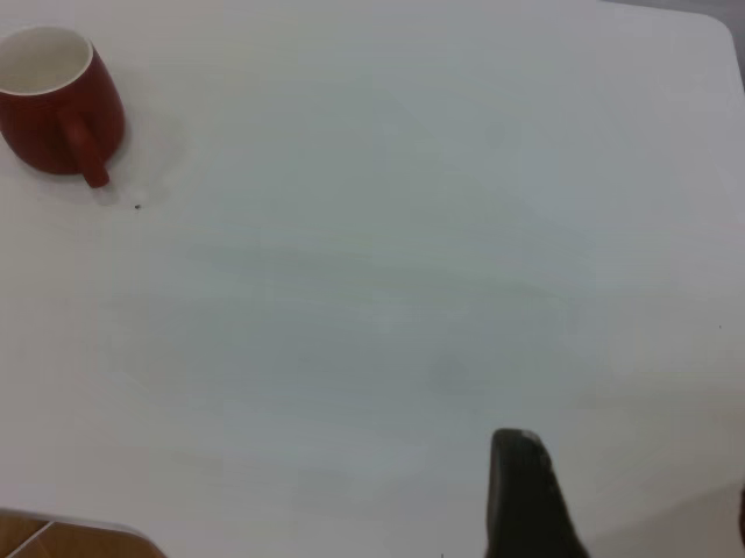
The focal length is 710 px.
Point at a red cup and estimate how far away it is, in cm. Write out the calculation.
Location: (61, 104)
Edge pixels: (62, 29), (62, 173)
Size in the image = 173 − 29 = 144 px
Physical size ≈ 10.8 cm
Depth = focal length × physical size / size in the image = 710 × 10.8 / 144 = 53.3 cm
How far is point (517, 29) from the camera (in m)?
0.67
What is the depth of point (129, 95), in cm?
61.4
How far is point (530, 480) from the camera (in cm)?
10.4
